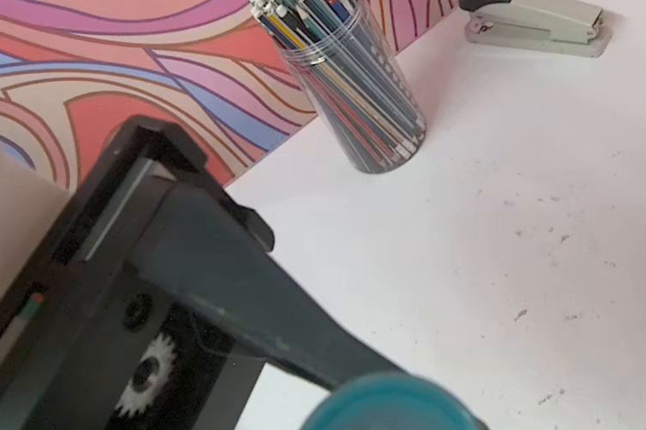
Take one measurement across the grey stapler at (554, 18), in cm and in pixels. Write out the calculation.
True size ≈ 14.5 cm
Edges: (461, 7), (607, 25)
Size in the image = √((607 - 461)² + (25 - 7)²) = 147 px
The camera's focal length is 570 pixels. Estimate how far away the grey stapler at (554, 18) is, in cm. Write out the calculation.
Depth = focal length × true size / size in the image = 570 × 14.5 / 147 = 56.2 cm
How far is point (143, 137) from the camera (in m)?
0.148
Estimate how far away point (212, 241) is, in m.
0.125
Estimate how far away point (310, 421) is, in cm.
8.8
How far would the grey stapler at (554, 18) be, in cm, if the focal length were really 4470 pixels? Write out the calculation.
Depth = focal length × true size / size in the image = 4470 × 14.5 / 147 = 440.9 cm
